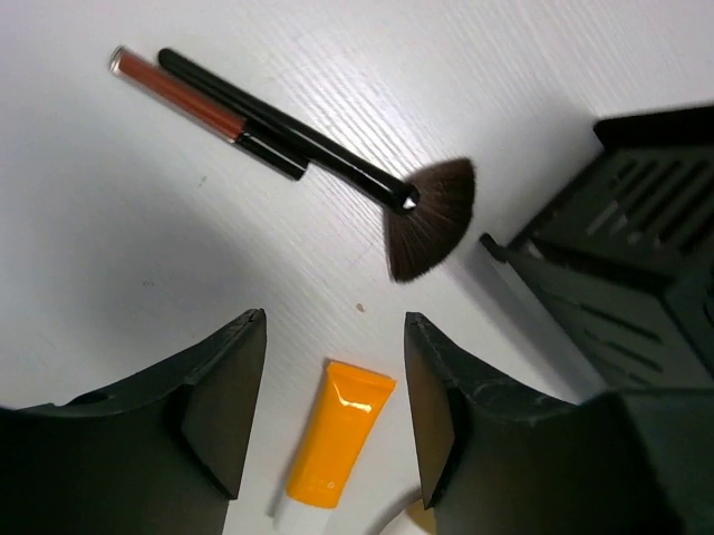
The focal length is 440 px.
| the black slotted organizer @ (625, 256) camera distance | 18 cm |
| left or right the fan brush @ (430, 217) | right |
| fingertip plane to the fan brush @ (430, 217) | 10 cm |
| the tube @ (337, 440) distance from fingertips | 15 cm |
